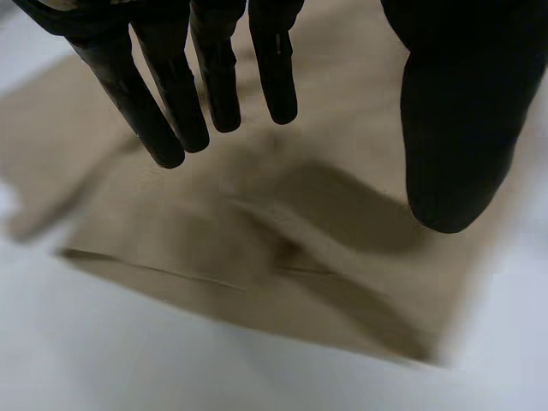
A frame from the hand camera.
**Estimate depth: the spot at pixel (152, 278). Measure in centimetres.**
23.7 centimetres

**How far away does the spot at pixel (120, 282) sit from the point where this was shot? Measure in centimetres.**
24.1 centimetres

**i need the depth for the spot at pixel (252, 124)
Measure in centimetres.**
28.7 centimetres

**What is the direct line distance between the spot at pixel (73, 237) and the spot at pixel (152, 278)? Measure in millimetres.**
89 millimetres

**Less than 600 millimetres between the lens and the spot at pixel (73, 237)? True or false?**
true

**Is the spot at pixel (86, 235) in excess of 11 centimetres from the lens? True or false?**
true

